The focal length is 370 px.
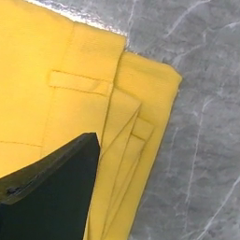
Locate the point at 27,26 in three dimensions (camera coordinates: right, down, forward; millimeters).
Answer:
(-63, -65, 265)

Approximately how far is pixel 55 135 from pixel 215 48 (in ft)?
0.517

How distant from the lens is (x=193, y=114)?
328mm

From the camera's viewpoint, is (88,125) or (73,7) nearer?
(88,125)

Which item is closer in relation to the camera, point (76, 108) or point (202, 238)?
point (76, 108)

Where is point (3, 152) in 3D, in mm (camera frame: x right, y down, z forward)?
(-82, 23, 283)

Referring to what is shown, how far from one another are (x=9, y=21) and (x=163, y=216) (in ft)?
0.679

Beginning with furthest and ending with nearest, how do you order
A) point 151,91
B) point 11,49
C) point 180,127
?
point 180,127 > point 151,91 > point 11,49

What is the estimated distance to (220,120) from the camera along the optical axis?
331mm

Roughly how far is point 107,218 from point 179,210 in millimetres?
68

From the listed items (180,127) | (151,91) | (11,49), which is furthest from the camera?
(180,127)

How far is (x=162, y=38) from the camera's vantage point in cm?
31.7

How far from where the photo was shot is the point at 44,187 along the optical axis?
101 mm

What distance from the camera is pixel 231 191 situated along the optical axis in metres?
0.340

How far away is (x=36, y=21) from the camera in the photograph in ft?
0.871

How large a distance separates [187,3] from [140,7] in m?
0.042

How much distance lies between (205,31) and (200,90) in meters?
0.054

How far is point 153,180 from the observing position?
0.333 meters

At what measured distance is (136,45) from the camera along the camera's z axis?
0.316 metres

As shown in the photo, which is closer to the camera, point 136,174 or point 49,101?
point 49,101

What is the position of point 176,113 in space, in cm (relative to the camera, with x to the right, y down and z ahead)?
(5.1, -0.6, 32.7)

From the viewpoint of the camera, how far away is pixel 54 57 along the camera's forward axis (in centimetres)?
27.4
